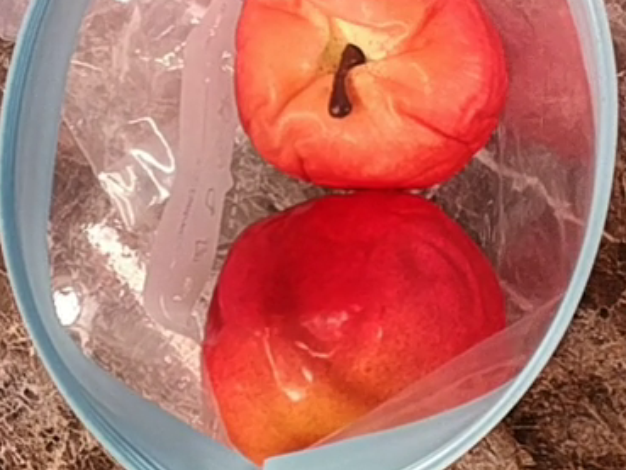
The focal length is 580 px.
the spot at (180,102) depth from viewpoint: 0.20 m
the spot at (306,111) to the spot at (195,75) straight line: 0.10 m
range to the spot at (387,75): 0.11 m
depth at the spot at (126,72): 0.21 m
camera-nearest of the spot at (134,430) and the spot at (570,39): the spot at (134,430)
